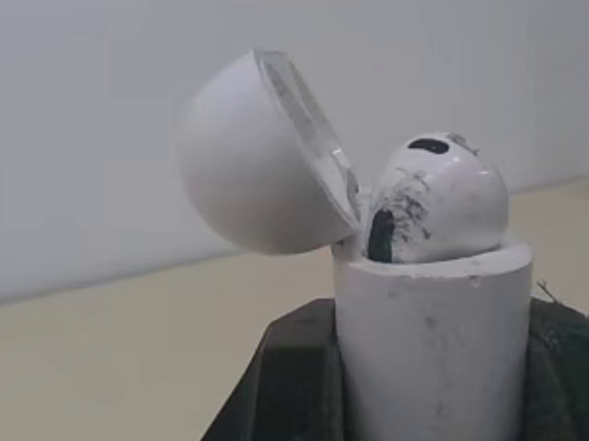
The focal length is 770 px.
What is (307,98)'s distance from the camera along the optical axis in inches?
3.09

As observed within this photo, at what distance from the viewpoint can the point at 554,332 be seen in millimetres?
76

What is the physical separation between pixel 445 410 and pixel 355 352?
11mm

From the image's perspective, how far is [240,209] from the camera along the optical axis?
0.07 m

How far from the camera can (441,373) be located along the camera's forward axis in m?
0.07

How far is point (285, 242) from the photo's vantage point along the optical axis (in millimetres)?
78

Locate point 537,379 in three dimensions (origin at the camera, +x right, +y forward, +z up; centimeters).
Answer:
(2.4, 7.4, -1.6)

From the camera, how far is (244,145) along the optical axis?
73 millimetres

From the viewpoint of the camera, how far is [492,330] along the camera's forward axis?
2.87 inches

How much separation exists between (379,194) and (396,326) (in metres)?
0.01

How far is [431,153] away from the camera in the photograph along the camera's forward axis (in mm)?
78

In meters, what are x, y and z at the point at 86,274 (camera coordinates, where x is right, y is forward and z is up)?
(-0.171, 0.652, -0.045)

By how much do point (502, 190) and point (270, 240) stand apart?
0.080ft

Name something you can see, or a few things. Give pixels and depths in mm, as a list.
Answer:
- white earbud case (433,377): 73 mm
